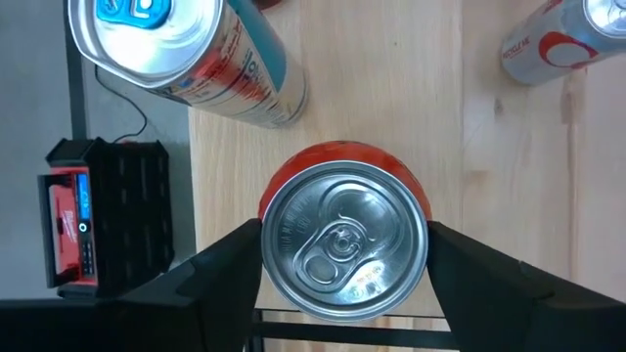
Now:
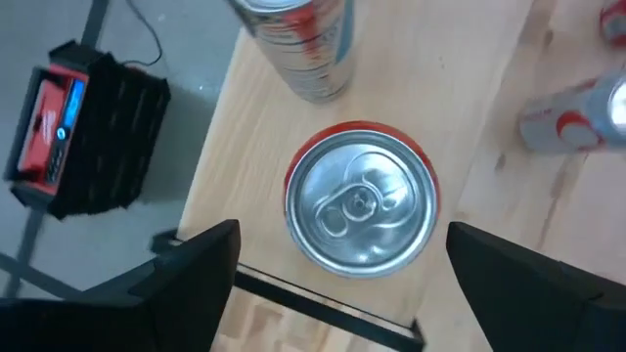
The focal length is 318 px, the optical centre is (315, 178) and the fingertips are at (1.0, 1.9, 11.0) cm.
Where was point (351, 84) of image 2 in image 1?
[311, 95]
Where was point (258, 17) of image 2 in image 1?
[166, 89]
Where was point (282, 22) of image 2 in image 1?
[191, 82]
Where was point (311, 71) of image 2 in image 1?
[257, 107]
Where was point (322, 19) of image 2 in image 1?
[233, 60]
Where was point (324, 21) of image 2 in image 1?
[233, 62]
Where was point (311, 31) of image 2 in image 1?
[230, 75]
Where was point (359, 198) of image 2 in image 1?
[340, 237]
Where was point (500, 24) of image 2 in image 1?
out of view
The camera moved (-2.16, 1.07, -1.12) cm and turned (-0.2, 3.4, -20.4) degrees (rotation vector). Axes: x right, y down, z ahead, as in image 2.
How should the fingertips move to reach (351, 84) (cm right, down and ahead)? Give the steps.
Match in image 1: (311, 95)
Lens distortion: small
Corrected for the turn = (311, 95) rotated by (0.2, -3.4, 20.4) degrees = (322, 94)
Disparity in x = 322 − 351 = -29 px
Pixels from centre = 322 − 315 = 7 px
Depth = (focal length × move right − pixels from centre × move ahead) / disparity = (318 × (-2.16) − 7 × (-1.12)) / (-29) = (-686.88 − (-7.84)) / (-29) = -679.04 / (-29) = 23.4 cm
Right of the camera = (x − centre x) × depth / focal length = (351 − 315) × 23.4 / 318 = 2.6 cm
Down from the camera = (y − centre y) × depth / focal length = (84 − 178) × 23.4 / 318 = -6.9 cm
Offset = (right, down, depth) − fingertips = (2.6, -6.9, 23.4) − (1.0, 1.9, 11.0) = (1.6, -8.8, 12.4) cm
Between the fingers? no
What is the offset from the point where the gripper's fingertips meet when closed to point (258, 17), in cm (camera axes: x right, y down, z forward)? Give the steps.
Match in image 1: (166, 89)
Lens distortion: small
Corrected for the turn = (166, 89) rotated by (0.2, -3.4, 20.4) degrees = (185, 34)
Disparity in x = 185 − 258 = -73 px
Pixels from centre = 185 − 315 = -130 px
Depth = (focal length × move right − pixels from centre × move ahead) / disparity = (318 × (-2.16) − (-130) × (-1.12)) / (-73) = (-686.88 − 145.6) / (-73) = -832.48 / (-73) = 11.4 cm
Right of the camera = (x − centre x) × depth / focal length = (258 − 315) × 11.4 / 318 = -2.0 cm
Down from the camera = (y − centre y) × depth / focal length = (17 − 178) × 11.4 / 318 = -5.8 cm
Offset = (right, down, depth) − fingertips = (-2.0, -5.8, 11.4) − (1.0, 1.9, 11.0) = (-3.0, -7.7, 0.4) cm
Between the fingers? no
